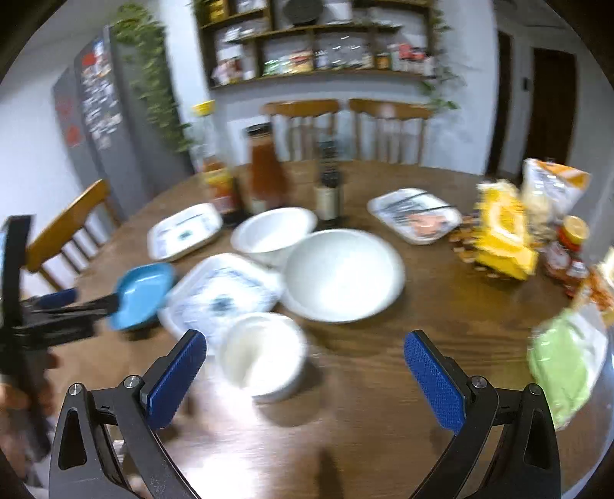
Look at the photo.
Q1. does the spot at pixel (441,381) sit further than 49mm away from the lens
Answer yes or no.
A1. yes

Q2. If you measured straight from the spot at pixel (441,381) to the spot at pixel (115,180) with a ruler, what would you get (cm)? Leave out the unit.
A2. 167.9

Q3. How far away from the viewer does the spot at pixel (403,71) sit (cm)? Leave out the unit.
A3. 84.9

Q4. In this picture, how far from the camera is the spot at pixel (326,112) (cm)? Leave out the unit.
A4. 103.6

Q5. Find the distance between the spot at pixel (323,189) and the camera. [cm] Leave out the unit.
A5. 37.3

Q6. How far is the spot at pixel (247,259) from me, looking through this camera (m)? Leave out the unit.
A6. 0.376

